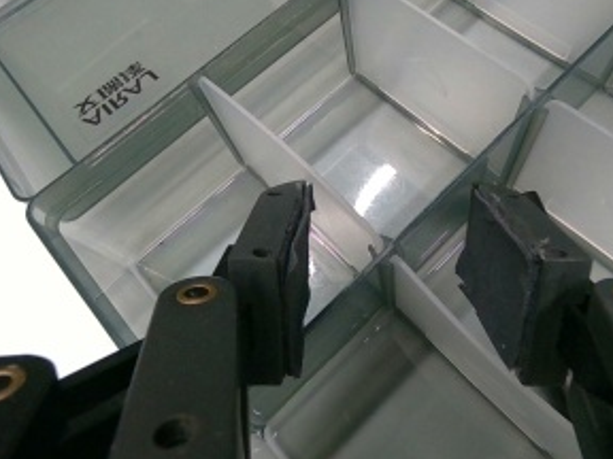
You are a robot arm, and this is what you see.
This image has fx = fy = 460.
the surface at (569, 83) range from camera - 0.10 m
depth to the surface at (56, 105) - 0.18 m
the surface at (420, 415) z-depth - 0.11 m
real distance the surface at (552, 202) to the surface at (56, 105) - 0.17 m
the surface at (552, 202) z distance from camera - 0.11 m
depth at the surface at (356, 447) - 0.11 m
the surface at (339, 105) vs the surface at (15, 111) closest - the surface at (339, 105)
